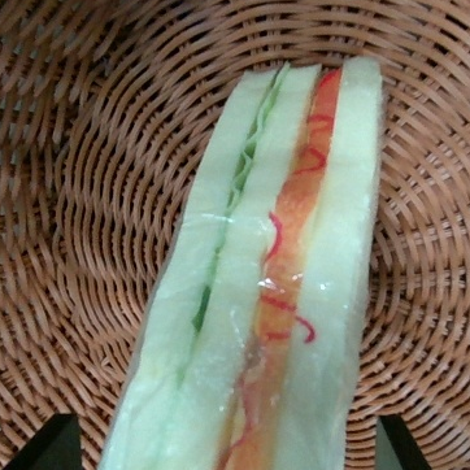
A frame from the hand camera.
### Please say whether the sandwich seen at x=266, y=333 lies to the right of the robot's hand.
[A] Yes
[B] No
A

